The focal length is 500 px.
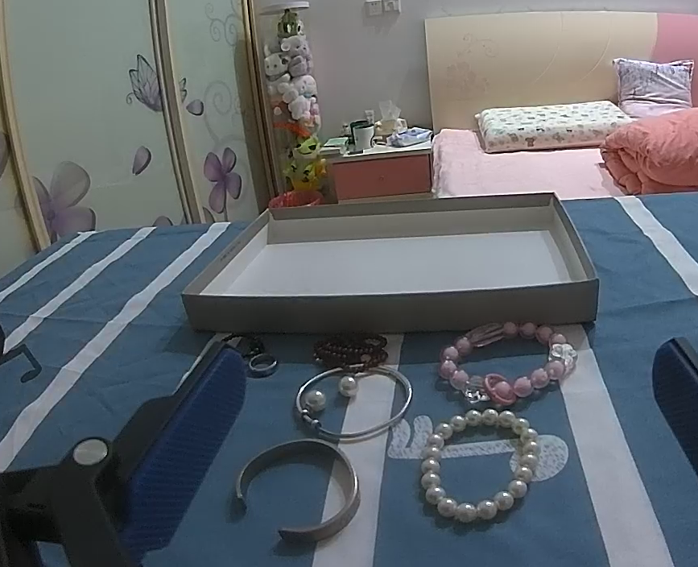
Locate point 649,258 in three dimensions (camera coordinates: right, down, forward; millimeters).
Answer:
(268, -16, 388)

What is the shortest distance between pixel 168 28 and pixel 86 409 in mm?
1590

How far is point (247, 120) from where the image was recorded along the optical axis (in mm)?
2287

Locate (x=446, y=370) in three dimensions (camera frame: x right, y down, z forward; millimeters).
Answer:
(60, 55, 305)

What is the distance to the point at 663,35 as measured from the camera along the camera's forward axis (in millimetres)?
1820

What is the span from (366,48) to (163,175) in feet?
3.975

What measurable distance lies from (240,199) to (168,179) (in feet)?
1.857

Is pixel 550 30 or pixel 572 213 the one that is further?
pixel 550 30

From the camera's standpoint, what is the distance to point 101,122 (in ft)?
4.239

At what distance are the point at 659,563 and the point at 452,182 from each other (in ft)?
5.058

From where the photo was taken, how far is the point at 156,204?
5.250 feet

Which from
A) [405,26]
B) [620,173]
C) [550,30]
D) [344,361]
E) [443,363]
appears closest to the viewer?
[443,363]

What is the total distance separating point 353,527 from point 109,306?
36.4 cm

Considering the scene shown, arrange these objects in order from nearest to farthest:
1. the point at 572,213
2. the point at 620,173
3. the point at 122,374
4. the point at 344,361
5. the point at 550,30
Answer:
1. the point at 344,361
2. the point at 122,374
3. the point at 572,213
4. the point at 620,173
5. the point at 550,30

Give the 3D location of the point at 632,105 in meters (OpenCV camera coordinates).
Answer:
(1.273, -0.792, 1.873)

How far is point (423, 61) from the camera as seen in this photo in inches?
86.46

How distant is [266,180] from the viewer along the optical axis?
2.530 m

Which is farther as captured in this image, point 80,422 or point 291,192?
point 291,192

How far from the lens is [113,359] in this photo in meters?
0.382

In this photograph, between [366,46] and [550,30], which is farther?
[366,46]

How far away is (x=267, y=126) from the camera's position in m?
2.485

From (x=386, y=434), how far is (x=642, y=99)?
228.0 centimetres

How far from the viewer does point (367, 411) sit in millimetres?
296
